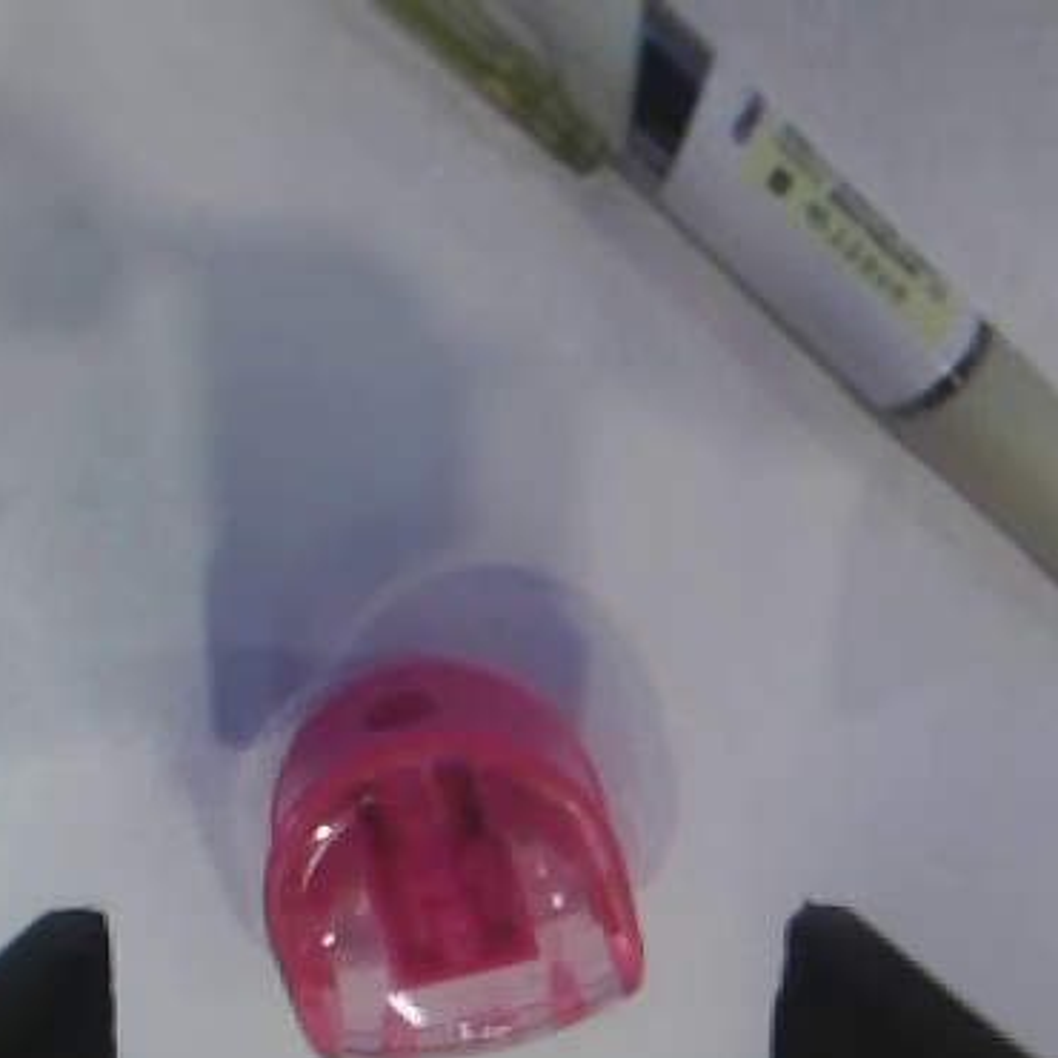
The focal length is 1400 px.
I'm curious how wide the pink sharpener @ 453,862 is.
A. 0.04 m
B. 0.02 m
A.

